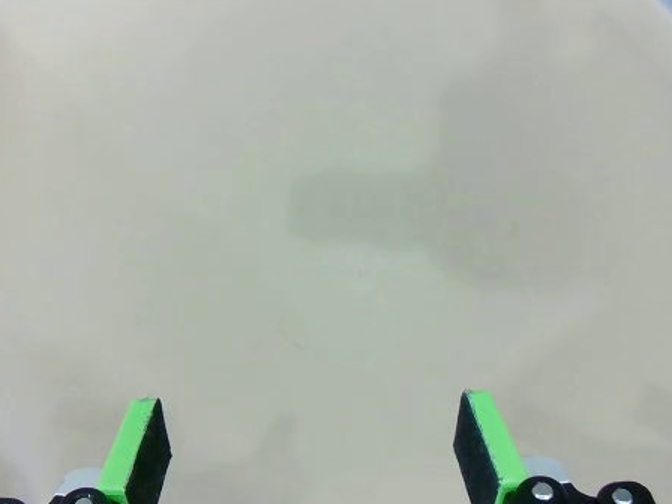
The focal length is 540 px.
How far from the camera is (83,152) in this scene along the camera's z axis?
28.9 centimetres

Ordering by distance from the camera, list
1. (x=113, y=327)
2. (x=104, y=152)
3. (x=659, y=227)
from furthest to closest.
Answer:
(x=113, y=327), (x=104, y=152), (x=659, y=227)

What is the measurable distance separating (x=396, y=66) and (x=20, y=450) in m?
0.388

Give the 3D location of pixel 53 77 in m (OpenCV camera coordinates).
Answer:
(-0.168, -0.105, 0.282)

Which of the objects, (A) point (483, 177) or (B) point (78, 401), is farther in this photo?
(B) point (78, 401)

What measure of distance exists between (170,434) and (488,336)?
8.08 inches

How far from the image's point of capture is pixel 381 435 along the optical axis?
0.296 meters

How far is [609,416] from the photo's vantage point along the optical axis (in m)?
0.269

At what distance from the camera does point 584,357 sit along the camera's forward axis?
265mm

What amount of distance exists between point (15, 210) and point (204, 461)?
20.4 cm

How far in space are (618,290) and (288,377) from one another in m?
0.185

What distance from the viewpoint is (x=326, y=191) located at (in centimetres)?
27.0

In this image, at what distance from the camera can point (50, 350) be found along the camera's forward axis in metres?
0.327

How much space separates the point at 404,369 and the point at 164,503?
0.201m

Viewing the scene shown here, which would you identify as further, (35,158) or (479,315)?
(35,158)

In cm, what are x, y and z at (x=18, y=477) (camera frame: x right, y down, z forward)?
(-26.1, 18.9, 36.8)

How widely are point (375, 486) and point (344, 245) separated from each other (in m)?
0.149

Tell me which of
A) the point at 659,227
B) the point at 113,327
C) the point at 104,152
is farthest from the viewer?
the point at 113,327

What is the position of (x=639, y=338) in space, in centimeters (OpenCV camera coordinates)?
(16.3, 4.6, 25.7)

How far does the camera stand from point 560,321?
0.263 m

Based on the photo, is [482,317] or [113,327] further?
[113,327]

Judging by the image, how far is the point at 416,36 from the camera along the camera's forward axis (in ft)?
0.803

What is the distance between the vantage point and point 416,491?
0.301m
